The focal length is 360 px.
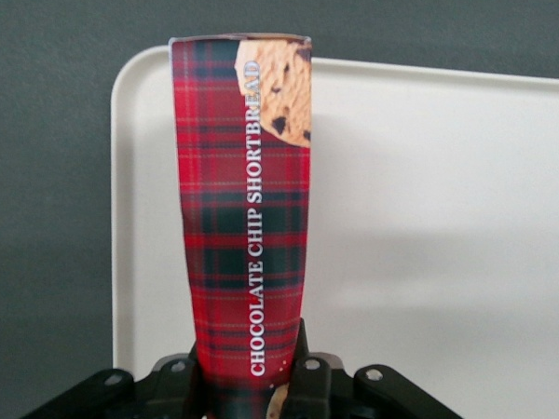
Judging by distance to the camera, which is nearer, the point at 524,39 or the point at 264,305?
the point at 264,305

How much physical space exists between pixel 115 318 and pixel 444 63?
27.3cm

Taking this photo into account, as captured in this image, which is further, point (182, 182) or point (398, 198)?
point (398, 198)

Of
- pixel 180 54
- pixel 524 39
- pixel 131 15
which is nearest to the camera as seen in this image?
pixel 180 54

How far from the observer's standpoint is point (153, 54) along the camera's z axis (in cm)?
21.6

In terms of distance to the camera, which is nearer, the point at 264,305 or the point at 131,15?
the point at 264,305

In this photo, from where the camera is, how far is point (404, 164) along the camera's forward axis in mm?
246

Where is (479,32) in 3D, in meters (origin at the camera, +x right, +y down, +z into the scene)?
(0.132, -0.117, 0.240)

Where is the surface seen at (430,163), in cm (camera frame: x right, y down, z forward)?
(10.3, -3.1, 24.7)

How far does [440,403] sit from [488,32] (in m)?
0.244

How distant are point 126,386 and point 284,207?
0.072 metres

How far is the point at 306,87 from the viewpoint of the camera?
0.320 ft

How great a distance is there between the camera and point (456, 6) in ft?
0.777

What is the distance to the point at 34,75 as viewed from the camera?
0.219 m

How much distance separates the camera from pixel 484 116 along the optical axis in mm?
247

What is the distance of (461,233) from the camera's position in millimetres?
256

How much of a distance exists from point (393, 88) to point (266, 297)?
186 mm

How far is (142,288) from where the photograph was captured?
24.0cm

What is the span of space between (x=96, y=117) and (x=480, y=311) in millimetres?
297

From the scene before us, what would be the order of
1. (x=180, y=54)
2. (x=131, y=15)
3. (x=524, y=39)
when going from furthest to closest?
(x=524, y=39) → (x=131, y=15) → (x=180, y=54)

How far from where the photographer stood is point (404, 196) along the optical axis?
0.248 m

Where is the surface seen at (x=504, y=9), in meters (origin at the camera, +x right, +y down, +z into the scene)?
(0.148, -0.131, 0.240)

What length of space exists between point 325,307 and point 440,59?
185mm
